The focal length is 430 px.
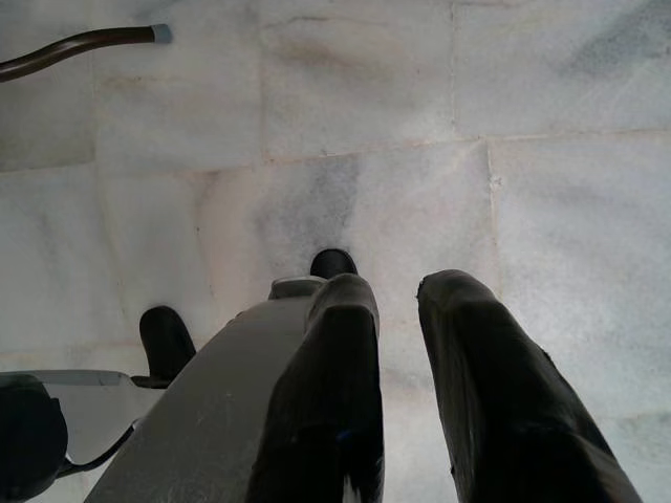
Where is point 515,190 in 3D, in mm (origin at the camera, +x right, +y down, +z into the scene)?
(258, -83, 615)

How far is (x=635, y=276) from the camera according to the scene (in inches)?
24.08

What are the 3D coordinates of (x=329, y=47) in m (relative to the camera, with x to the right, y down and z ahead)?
(-0.011, -0.295, 0.625)

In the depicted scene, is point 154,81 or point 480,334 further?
point 154,81

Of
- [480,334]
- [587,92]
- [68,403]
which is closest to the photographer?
[480,334]

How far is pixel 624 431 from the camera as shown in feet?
2.059

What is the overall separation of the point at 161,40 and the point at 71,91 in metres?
0.169

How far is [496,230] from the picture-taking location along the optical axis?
620mm

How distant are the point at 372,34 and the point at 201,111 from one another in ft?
0.918

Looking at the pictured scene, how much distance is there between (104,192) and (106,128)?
0.327 feet

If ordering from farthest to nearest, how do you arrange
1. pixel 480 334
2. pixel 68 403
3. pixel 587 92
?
1. pixel 587 92
2. pixel 68 403
3. pixel 480 334

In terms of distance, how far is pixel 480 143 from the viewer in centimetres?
61.3

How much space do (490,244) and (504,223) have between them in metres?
0.037

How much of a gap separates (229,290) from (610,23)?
0.671 metres

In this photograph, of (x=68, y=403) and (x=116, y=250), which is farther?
(x=116, y=250)

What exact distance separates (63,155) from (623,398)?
0.931 meters

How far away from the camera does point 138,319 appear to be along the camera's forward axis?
2.195ft

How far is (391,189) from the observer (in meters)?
0.626

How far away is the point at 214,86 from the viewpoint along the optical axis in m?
0.641

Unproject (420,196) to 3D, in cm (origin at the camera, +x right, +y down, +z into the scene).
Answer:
(12.3, -7.5, 62.3)

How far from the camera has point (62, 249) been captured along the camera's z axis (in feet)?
2.218

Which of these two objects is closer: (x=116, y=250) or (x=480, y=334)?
(x=480, y=334)

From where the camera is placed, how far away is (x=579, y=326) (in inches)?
24.50
